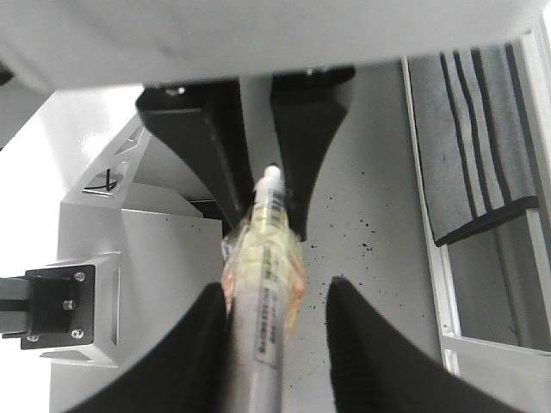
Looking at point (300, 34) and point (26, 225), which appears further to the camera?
point (26, 225)

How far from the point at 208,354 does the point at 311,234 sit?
40.80 inches

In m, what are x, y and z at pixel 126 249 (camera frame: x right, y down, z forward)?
(-0.218, 0.074, 0.605)

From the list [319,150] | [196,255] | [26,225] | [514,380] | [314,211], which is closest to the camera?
[319,150]

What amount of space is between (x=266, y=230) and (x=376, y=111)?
1.12 metres

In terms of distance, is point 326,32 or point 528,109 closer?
point 326,32

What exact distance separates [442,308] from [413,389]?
66.2cm

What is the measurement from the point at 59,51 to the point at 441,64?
23.12 inches

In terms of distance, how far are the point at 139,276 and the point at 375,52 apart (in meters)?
0.62

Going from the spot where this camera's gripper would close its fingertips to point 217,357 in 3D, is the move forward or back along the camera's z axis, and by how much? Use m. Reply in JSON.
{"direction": "back", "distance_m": 0.024}

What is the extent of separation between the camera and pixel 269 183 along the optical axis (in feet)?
0.52

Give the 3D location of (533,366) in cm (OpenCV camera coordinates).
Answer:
(24.7, 16.4, 41.2)

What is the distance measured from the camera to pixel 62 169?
0.49m

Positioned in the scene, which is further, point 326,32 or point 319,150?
point 319,150

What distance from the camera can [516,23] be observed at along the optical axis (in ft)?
0.20

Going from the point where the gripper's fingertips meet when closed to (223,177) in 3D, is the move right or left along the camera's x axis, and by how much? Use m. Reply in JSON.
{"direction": "left", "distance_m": 0.019}

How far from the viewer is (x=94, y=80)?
0.240 ft

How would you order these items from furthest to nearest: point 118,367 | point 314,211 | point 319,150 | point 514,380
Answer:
point 314,211 → point 118,367 → point 514,380 → point 319,150

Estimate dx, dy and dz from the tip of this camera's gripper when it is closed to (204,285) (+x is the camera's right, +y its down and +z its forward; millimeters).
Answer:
(-147, 140, 708)

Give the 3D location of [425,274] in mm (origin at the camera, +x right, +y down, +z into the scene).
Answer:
(369, 193, 1065)

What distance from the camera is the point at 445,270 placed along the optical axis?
25.94 inches

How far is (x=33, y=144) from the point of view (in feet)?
1.60

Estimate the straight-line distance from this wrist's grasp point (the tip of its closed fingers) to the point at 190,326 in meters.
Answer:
0.04

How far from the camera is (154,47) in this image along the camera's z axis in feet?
0.22

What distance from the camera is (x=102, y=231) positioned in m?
0.57

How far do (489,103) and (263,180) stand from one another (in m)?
0.39

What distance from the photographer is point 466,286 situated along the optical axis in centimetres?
105.3
